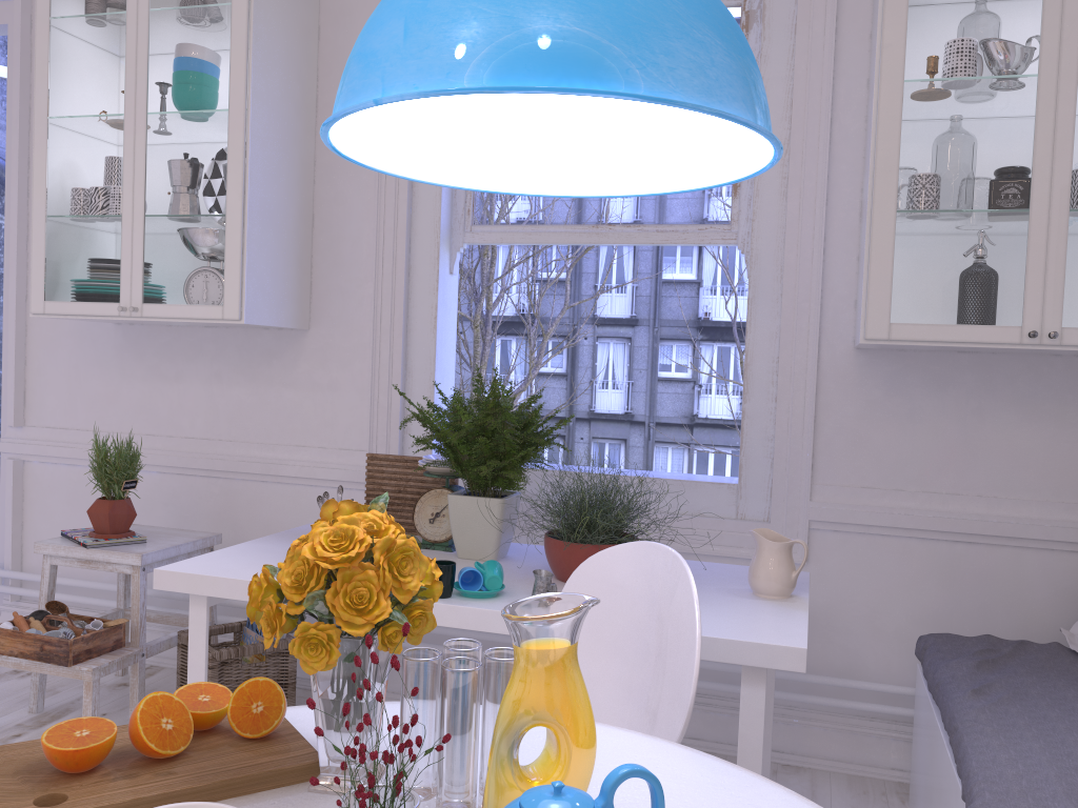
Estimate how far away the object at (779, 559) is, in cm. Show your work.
Edges: (771, 529), (771, 598)
Physical span ≈ 16.5 cm
Span in pixels = 598 − 529 = 69 px
Focal length ≈ 930 px
Distance = focal length × physical span ÷ span in pixels = 930 × 16.5 ÷ 69 = 222.4 cm
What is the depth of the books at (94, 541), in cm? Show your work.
Edges: (64, 537), (146, 538)
Physical span ≈ 26.1 cm
Span in pixels = √((146 − 64)² + (538 − 537)²) = 82 px
Distance = focal length × physical span ÷ span in pixels = 930 × 26.1 ÷ 82 = 296.0 cm
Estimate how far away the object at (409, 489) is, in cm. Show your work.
Edges: (367, 454), (415, 534)
Physical span ≈ 28.4 cm
Span in pixels = √((415 − 367)² + (534 − 454)²) = 93 px
Distance = focal length × physical span ÷ span in pixels = 930 × 28.4 ÷ 93 = 284.0 cm
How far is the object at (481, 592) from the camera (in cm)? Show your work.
Edges: (454, 587), (503, 590)
Physical span ≈ 11.1 cm
Span in pixels = √((503 − 454)² + (590 − 587)²) = 49 px
Distance = focal length × physical span ÷ span in pixels = 930 × 11.1 ÷ 49 = 210.7 cm
